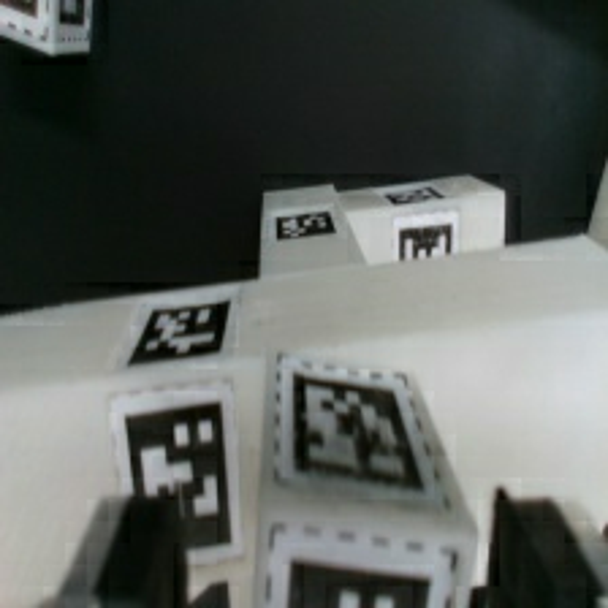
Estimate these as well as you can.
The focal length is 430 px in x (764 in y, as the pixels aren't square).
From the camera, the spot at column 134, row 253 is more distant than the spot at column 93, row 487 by 8.9cm.
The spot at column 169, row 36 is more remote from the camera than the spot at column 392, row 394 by 8.5cm.
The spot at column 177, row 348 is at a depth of 9.6cm.
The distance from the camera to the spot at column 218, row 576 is 9.9cm.
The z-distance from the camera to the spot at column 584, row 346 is 9.5cm.
